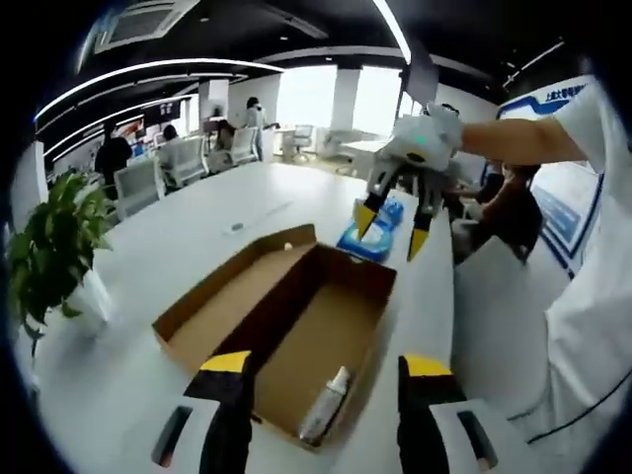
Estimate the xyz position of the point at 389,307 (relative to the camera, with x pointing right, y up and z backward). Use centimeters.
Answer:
(12.4, -9.8, -38.7)

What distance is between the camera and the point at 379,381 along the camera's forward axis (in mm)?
268

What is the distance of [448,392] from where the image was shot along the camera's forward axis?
62mm

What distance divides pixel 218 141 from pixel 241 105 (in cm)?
316.3

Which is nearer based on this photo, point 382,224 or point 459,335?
point 459,335

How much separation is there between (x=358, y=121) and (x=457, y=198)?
141.99 inches

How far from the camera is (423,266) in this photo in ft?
1.642

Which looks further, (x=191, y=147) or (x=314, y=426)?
(x=191, y=147)

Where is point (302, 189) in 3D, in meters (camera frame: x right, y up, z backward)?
(-0.099, 0.288, -0.843)

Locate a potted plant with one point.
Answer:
(53,248)

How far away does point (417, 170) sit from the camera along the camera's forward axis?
0.239 meters

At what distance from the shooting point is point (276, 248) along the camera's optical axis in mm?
435

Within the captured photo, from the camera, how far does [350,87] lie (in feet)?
11.806

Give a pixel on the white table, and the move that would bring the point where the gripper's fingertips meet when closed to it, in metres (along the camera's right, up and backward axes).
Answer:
(188, 248), offset (-0.370, 0.075, -0.348)

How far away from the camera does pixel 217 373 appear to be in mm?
76

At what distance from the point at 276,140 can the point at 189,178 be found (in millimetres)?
2821

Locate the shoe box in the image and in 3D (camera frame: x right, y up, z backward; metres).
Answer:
[286, 327], at (-0.065, -0.116, -0.329)

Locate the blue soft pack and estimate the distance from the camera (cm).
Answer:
(380, 237), 51.7 cm

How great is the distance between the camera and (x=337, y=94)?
148.98 inches

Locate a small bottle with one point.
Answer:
(326,402)

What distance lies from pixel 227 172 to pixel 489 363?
1.323 m

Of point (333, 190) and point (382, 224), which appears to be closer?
point (382, 224)
